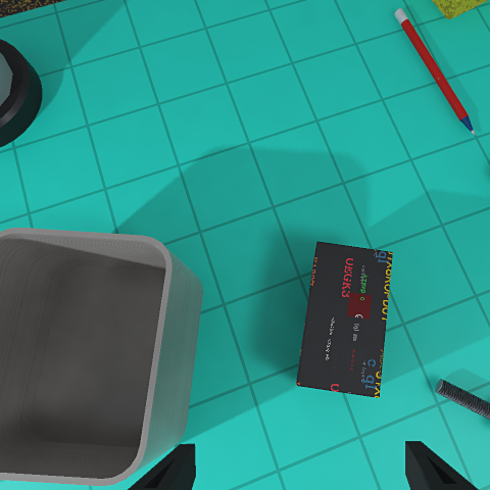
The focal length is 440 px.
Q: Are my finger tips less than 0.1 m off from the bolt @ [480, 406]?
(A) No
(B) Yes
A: A
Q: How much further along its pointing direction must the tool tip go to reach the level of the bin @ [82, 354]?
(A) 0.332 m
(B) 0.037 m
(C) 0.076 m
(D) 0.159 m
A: D
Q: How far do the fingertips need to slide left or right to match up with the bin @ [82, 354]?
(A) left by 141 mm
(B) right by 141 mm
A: A
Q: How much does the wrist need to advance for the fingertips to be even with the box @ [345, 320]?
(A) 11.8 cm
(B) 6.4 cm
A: A
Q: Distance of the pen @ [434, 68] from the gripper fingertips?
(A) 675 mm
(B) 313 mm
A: B
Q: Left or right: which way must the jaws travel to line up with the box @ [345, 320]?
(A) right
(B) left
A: A
